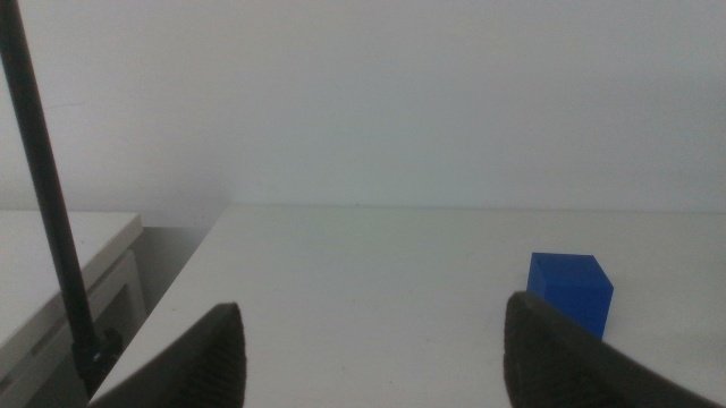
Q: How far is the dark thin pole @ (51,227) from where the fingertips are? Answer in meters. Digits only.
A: 0.432
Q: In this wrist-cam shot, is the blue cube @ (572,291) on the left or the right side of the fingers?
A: right
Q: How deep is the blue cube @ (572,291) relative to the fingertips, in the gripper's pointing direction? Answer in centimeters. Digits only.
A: 23.4
